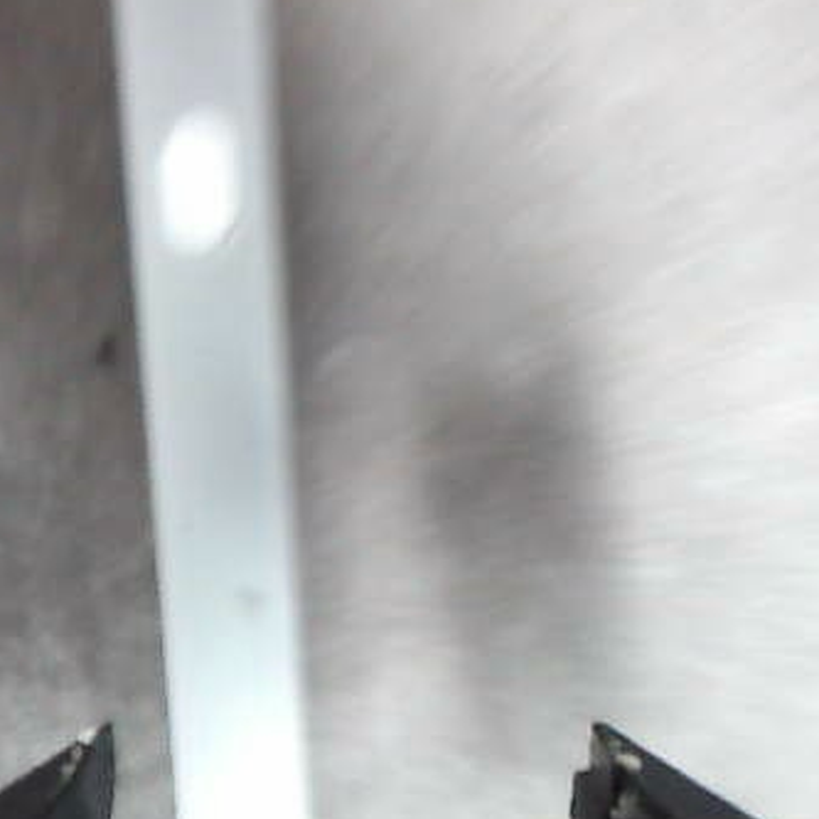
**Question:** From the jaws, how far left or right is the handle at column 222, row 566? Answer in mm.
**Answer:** Left: 17 millimeters

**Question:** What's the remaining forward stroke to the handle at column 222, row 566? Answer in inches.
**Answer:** 1.1 inches

